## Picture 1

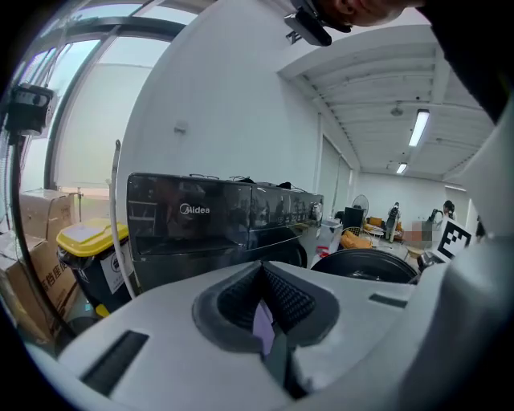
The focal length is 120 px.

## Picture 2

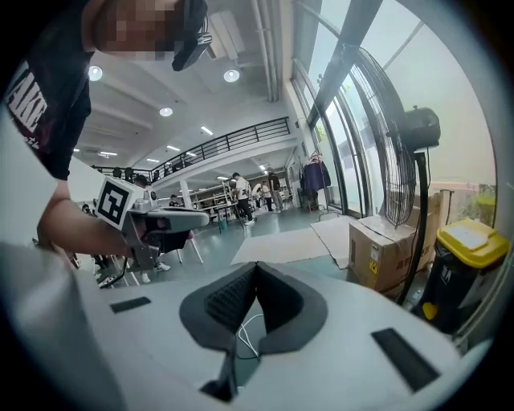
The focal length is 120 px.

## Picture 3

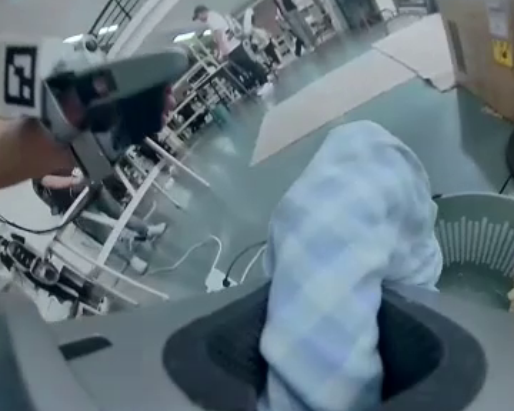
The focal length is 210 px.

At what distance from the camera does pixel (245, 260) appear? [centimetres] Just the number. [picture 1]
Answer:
23.5
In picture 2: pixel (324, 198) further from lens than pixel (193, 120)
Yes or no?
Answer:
No
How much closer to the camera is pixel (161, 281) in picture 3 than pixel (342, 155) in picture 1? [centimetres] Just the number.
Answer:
142.1
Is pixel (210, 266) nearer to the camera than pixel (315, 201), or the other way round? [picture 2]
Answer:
pixel (210, 266)
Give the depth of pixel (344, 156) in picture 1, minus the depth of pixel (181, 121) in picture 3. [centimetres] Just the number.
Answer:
-236.3
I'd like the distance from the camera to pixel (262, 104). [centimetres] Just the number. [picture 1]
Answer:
103.6
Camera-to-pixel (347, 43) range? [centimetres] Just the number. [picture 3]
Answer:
222.8
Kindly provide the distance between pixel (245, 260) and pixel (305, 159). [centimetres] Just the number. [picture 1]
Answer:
174.9
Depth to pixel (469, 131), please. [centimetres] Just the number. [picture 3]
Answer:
50.9
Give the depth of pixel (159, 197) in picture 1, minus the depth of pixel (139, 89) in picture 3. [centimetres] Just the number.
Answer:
-3.7
